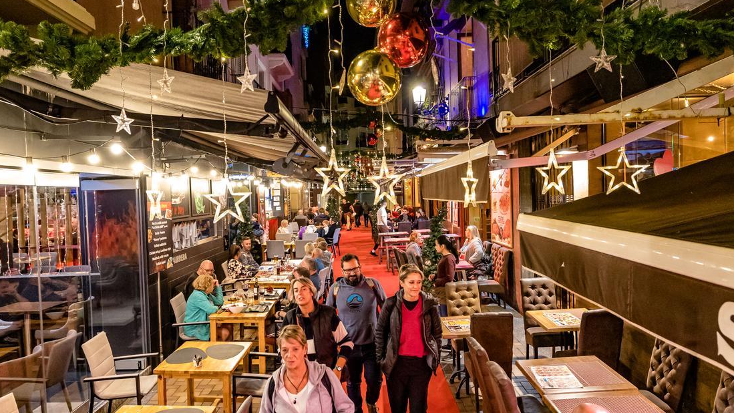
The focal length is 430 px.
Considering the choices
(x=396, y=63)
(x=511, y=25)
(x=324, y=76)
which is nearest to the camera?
(x=511, y=25)

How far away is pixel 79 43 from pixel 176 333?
225 inches

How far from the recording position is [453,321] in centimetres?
596

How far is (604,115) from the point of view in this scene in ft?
9.88

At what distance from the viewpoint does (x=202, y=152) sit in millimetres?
9448

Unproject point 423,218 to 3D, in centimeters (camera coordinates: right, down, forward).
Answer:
(291, 61, 2221)

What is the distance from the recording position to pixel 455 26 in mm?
10388

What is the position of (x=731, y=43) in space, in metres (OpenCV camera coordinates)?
(2.20, -0.99, 2.68)

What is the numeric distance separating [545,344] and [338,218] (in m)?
22.9

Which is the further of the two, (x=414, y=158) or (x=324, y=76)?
(x=324, y=76)

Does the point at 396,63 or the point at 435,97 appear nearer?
the point at 396,63

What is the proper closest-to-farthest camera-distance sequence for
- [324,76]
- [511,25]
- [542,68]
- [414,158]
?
1. [511,25]
2. [542,68]
3. [414,158]
4. [324,76]

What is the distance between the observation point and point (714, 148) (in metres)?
5.59

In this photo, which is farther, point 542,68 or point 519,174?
point 519,174

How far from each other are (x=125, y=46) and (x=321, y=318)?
287cm

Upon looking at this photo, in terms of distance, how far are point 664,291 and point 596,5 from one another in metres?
1.81

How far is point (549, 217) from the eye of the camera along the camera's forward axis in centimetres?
322

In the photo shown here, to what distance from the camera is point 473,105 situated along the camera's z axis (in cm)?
1177

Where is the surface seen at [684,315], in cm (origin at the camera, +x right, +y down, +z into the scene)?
(121, 42, 167)

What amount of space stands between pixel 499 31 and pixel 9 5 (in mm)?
4475

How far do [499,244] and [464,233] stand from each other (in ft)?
19.1

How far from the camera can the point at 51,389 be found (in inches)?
213

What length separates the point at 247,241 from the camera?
10.7 m
